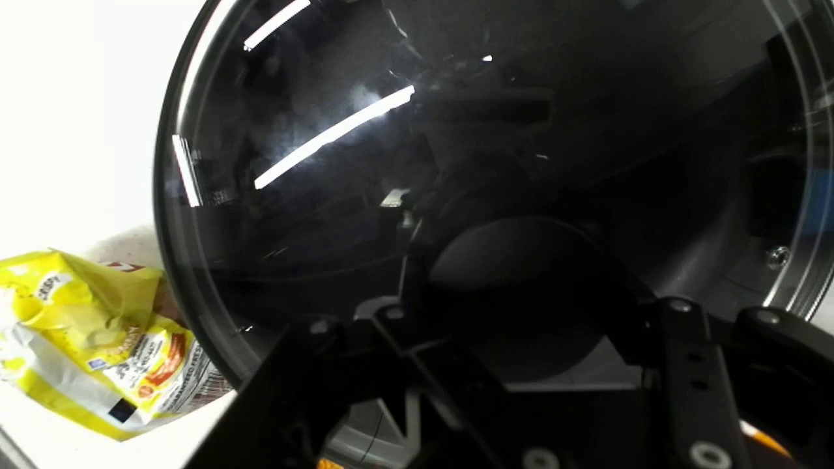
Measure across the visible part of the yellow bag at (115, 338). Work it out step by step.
Physical size ≈ 9.1 cm
Edge pixels: (115, 265), (115, 439)
Apparent size = 439 - 265 = 174 px
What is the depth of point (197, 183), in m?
0.20
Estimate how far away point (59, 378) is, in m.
0.23
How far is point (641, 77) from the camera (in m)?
0.22
